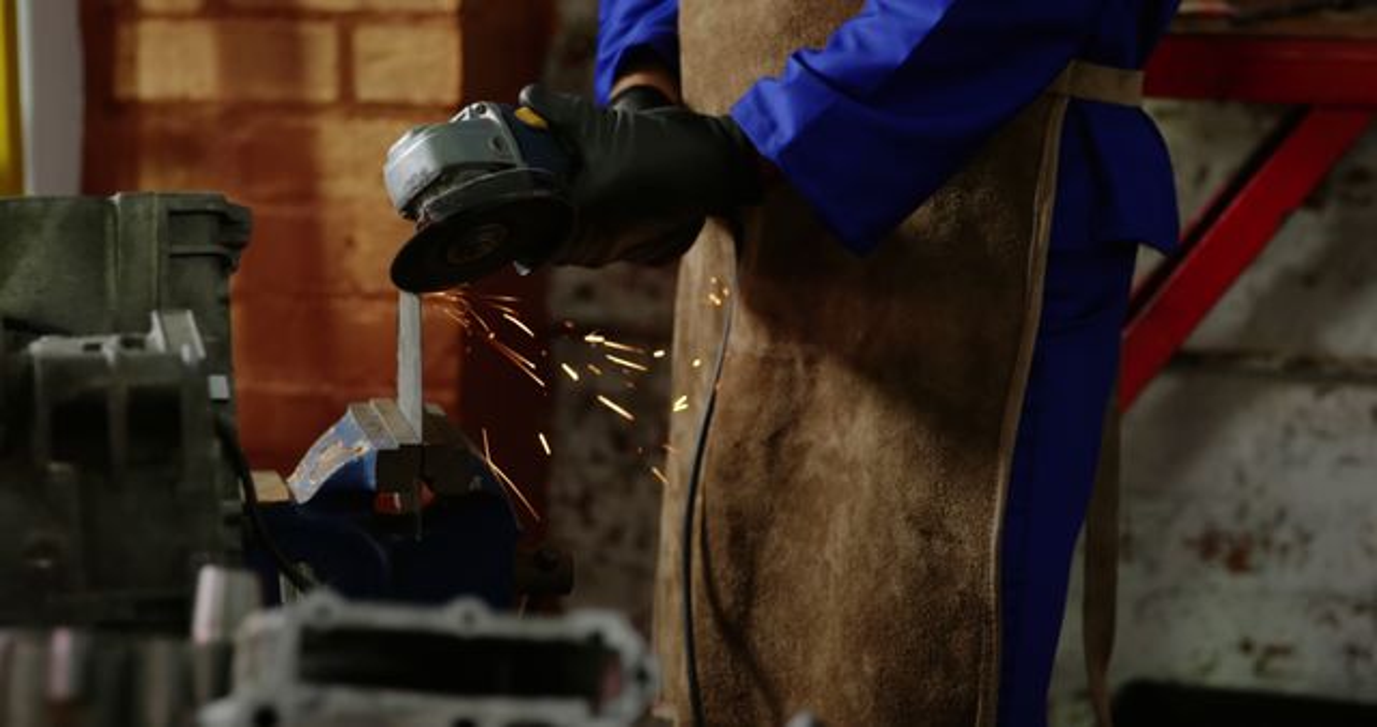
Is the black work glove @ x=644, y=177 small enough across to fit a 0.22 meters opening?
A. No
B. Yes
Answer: B
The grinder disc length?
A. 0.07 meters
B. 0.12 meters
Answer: B
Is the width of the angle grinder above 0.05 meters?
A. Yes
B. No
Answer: A
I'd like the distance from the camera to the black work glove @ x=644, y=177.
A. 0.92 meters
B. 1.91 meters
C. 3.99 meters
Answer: B
